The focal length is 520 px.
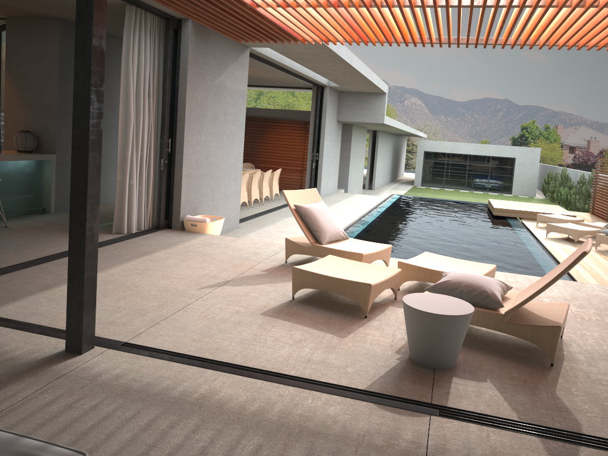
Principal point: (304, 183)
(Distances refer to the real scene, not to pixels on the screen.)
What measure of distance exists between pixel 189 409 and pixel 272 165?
18.0 m

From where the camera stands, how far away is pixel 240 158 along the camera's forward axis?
371 inches

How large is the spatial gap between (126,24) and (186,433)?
5529 mm

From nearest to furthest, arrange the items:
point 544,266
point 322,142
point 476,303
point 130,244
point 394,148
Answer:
point 476,303 < point 130,244 < point 544,266 < point 322,142 < point 394,148

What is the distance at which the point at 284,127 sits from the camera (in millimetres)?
20308

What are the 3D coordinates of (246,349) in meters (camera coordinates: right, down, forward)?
(-0.39, 1.12, 3.54)

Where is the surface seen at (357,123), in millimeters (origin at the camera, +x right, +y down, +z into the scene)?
(1868, -2115, 18441)

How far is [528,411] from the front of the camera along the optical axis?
2957 mm

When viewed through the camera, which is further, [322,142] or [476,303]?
[322,142]

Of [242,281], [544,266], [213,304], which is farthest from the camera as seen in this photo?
[544,266]

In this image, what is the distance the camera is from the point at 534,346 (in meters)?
3.97

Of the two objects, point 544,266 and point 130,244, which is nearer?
point 130,244

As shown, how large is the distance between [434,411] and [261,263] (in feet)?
10.8

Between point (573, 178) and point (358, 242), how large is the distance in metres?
23.2

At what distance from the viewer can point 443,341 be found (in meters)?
3.38

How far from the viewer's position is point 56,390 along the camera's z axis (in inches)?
109

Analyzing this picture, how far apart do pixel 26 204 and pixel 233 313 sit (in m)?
5.06

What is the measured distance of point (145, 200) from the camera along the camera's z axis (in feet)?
23.8

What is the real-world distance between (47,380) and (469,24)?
506 cm

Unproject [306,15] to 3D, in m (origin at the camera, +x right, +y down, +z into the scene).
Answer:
(0.03, -1.90, 5.91)

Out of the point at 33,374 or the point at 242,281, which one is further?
the point at 242,281

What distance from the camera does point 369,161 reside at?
26211 mm

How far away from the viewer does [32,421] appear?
2.49 m
